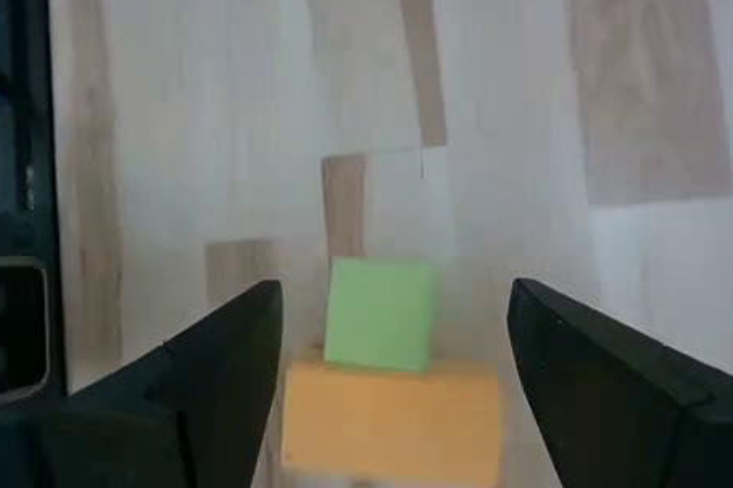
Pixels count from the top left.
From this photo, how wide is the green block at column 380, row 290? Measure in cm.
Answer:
approx. 2.8 cm
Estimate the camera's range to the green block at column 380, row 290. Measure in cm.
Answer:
approx. 14.3 cm
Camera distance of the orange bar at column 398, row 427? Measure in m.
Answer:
approx. 0.140 m
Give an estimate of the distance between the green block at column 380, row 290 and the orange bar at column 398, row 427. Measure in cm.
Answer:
approx. 3.7 cm
